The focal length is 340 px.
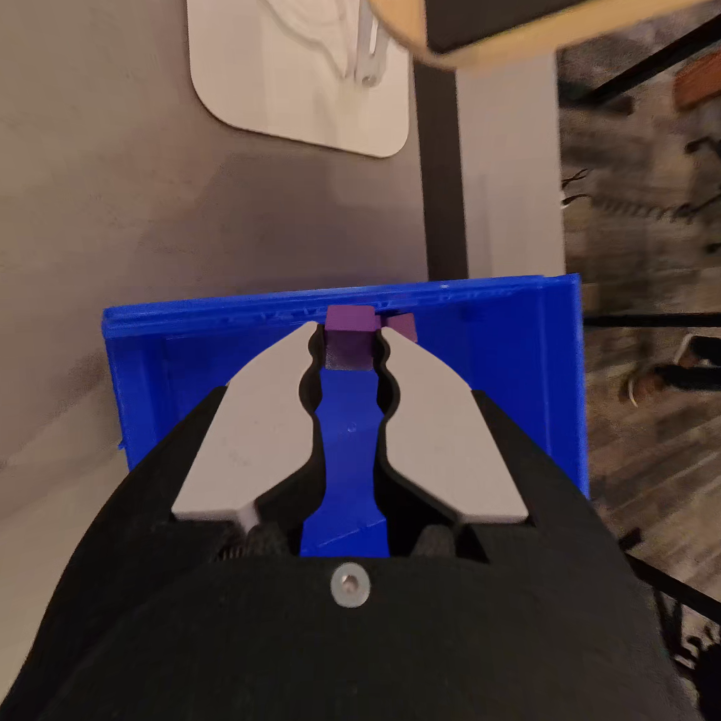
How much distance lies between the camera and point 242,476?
70 mm

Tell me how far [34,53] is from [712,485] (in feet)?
11.73

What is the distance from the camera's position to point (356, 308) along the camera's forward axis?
135mm

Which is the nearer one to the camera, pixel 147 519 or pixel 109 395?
pixel 147 519

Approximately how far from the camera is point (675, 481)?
2.21 metres

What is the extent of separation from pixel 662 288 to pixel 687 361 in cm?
43.4

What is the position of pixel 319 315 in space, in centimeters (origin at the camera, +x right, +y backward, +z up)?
(-2.5, -19.6, 2.8)

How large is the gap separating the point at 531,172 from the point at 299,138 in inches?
9.92

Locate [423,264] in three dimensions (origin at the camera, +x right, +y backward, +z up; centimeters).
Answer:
(5.5, -30.5, 8.9)

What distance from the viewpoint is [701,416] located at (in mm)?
2294

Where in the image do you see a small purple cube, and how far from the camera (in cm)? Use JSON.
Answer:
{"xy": [348, 347], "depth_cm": 13.3}

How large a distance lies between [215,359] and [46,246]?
0.12 m

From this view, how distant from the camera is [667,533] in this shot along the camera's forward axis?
2.22 meters

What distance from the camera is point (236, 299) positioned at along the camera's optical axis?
0.14m

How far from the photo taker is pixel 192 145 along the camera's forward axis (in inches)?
8.54

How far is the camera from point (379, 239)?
0.932ft

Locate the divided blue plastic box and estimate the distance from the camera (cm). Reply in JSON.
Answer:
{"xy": [564, 383], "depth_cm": 25.9}

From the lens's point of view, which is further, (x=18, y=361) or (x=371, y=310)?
(x=18, y=361)

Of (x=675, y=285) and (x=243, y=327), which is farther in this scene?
(x=675, y=285)
